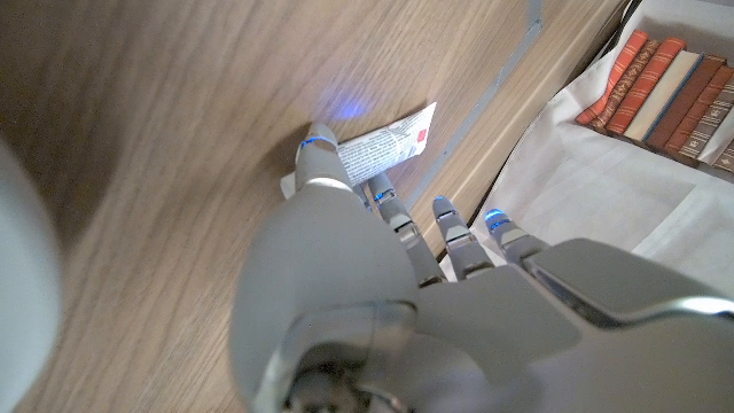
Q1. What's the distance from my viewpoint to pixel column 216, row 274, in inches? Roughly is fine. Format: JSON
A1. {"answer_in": 6}

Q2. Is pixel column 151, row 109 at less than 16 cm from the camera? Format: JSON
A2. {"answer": true}

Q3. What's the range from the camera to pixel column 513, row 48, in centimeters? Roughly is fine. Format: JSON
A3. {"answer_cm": 22}

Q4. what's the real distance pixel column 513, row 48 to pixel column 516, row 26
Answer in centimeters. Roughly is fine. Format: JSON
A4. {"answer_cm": 2}

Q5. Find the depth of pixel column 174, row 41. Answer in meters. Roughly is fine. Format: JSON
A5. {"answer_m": 0.09}

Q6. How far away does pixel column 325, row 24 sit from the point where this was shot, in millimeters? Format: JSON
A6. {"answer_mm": 113}

